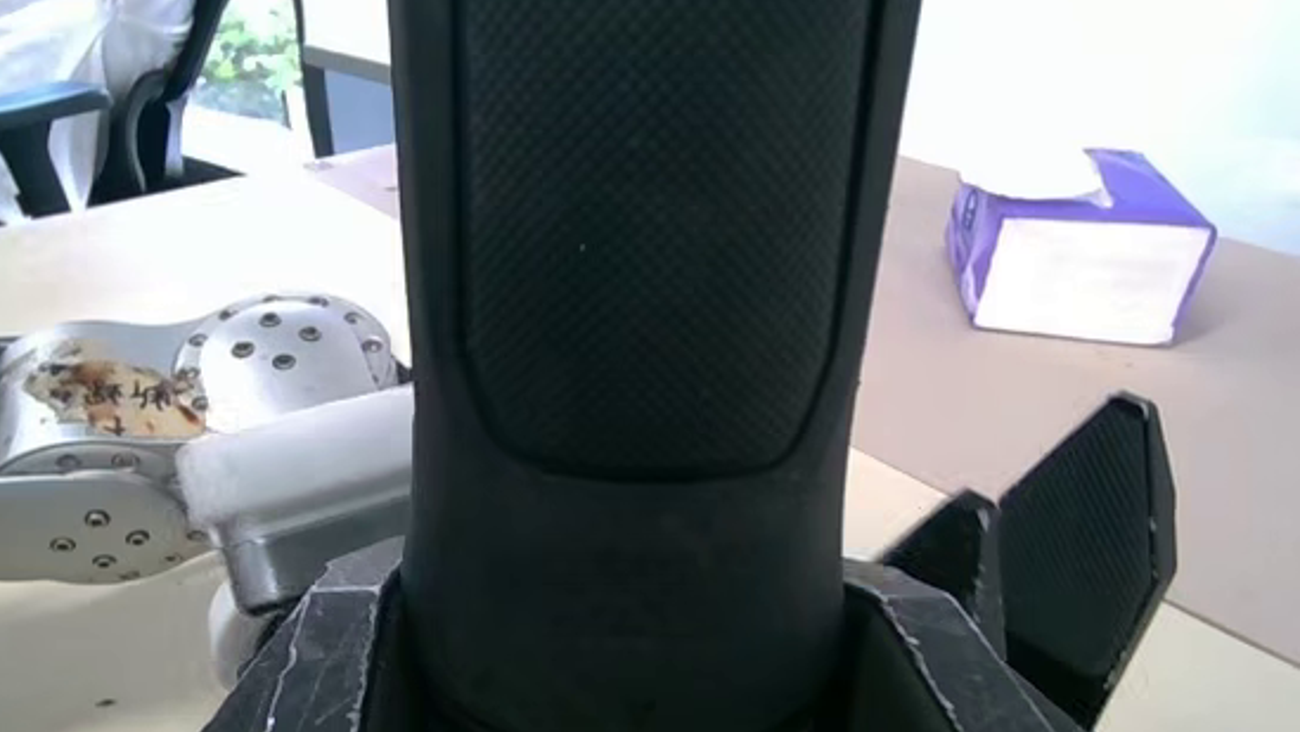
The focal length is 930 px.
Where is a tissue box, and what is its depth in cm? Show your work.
Pixel: (1102, 264)
Edges: (947, 228), (1206, 256)
Apparent span = √((1206 - 947)² + (256 - 228)²) = 261 px
Actual span ≈ 12.1 cm
Distance from the camera = focal length · actual span / apparent span = 930 · 12.1 / 261 = 43.1 cm
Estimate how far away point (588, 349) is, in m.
0.061
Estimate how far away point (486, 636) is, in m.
0.072
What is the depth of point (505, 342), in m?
0.062
